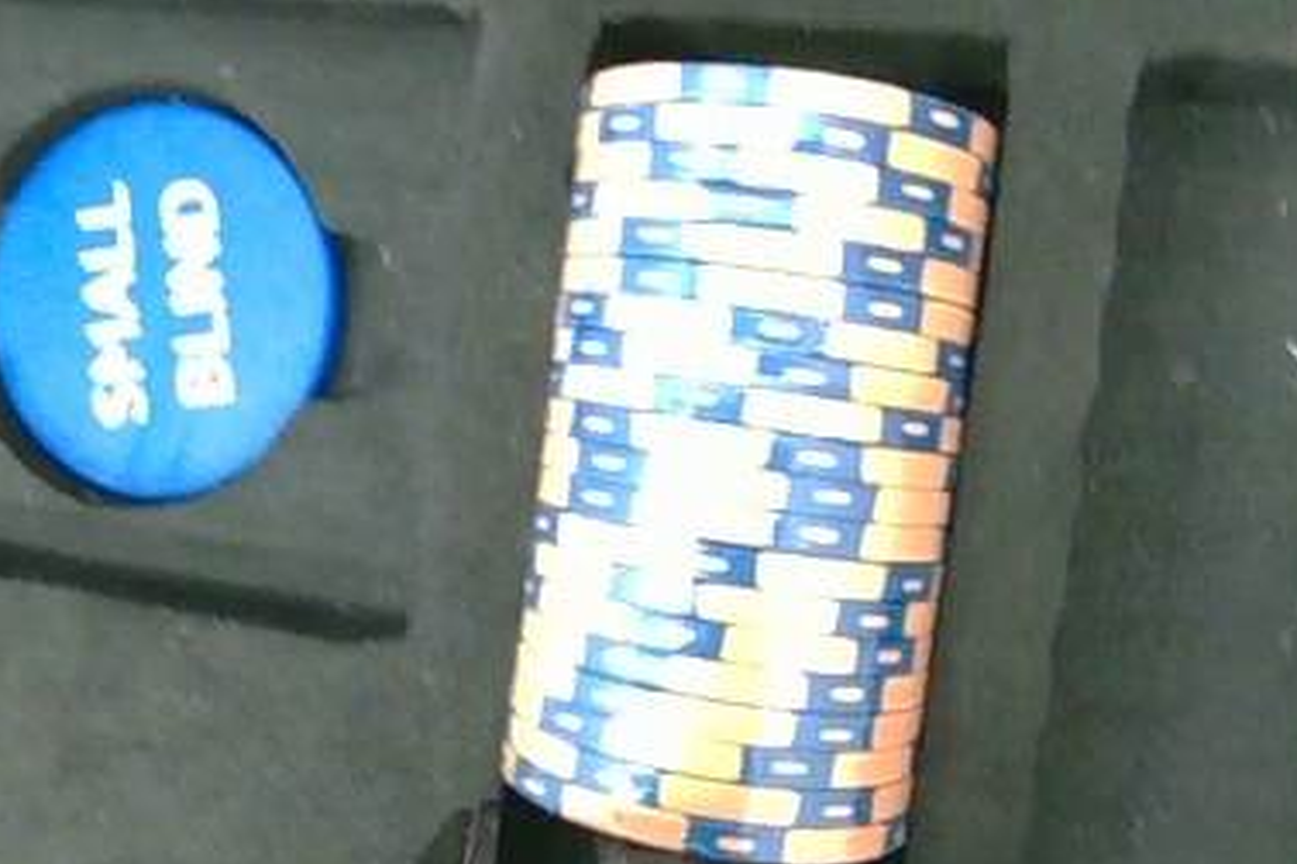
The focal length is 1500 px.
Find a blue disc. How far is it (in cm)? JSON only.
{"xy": [163, 266], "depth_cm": 18.3}
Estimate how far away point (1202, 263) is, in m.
0.154
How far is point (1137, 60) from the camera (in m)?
0.134
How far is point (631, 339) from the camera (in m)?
0.131
